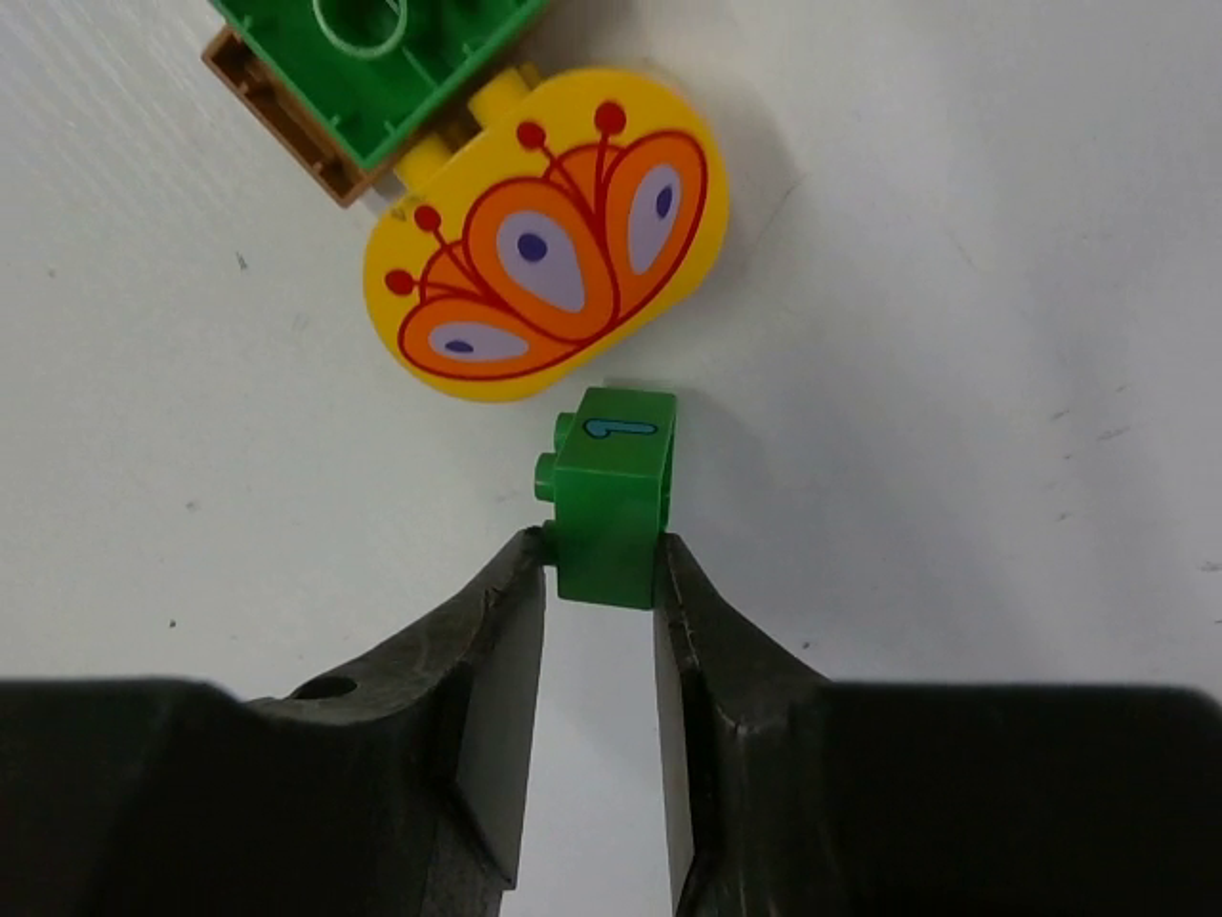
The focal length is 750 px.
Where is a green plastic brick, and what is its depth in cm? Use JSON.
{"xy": [604, 476], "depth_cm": 13.5}
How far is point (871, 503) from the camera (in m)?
0.179
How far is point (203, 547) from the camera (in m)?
0.195
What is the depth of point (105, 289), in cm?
15.8
